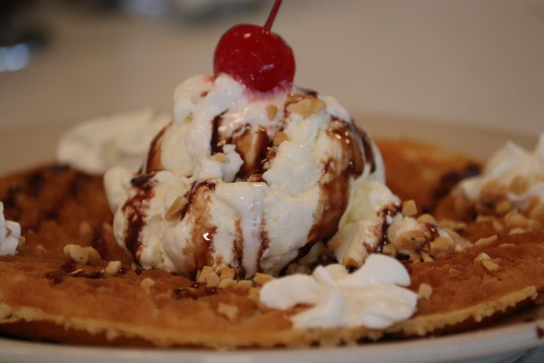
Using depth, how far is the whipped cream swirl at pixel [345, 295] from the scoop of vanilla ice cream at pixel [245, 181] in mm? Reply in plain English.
Measured point to point, the whipped cream swirl at pixel [345, 295] and the scoop of vanilla ice cream at pixel [245, 181] are 44 mm apart.

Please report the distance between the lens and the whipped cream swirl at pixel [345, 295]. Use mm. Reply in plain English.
The distance between the lens and the whipped cream swirl at pixel [345, 295] is 175 mm.

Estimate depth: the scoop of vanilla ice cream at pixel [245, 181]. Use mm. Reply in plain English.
The distance from the camera to the scoop of vanilla ice cream at pixel [245, 181] comes out to 202 mm.

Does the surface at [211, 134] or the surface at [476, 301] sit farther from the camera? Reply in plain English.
As for the surface at [211, 134] and the surface at [476, 301], the farther away is the surface at [211, 134].

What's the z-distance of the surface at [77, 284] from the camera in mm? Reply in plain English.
Seen from the camera, the surface at [77, 284] lies at a depth of 183 mm.

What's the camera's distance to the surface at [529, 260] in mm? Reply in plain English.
The estimated depth of the surface at [529, 260] from the camera is 195 mm.

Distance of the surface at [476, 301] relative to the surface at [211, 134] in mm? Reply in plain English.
The estimated distance from the surface at [476, 301] to the surface at [211, 134] is 78 mm.

